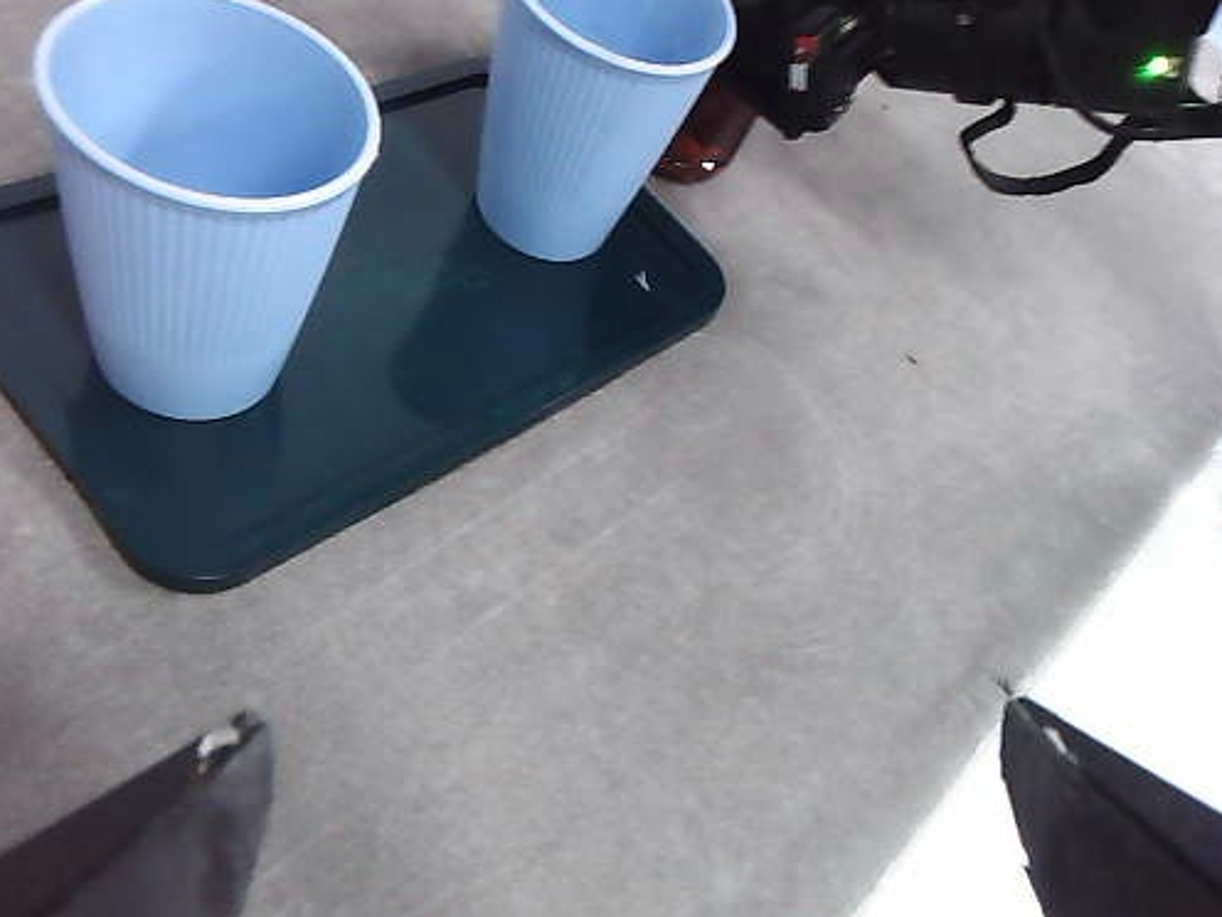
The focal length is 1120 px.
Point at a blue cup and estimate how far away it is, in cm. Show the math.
Position in the image: (617, 25)
Edge pixels: (492, 76), (692, 100)
Size in pixels = sqrt((692 - 492)**2 + (100 - 76)**2) = 201 px
True size ~ 7.1 cm
Depth = focal length * true size / size in pixels = 1120 * 7.1 / 201 = 39.6 cm
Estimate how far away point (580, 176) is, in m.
0.411
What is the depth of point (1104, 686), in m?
0.442
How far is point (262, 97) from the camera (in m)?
0.325
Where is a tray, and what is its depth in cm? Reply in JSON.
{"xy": [442, 338], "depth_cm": 41.0}
